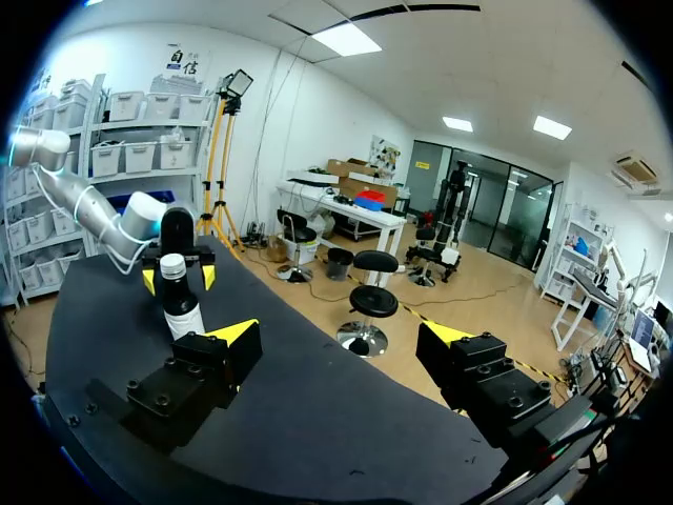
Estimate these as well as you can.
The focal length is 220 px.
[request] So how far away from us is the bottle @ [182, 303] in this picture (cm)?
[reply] Around 25.8 cm
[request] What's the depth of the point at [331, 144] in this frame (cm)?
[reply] Around 306.7 cm
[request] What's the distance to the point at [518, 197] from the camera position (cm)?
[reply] Around 356.9 cm
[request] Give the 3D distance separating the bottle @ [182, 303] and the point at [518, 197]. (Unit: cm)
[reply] Around 538.8 cm
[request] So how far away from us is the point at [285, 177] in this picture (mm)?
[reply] Around 2727 mm
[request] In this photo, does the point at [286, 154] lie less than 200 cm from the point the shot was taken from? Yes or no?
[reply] No
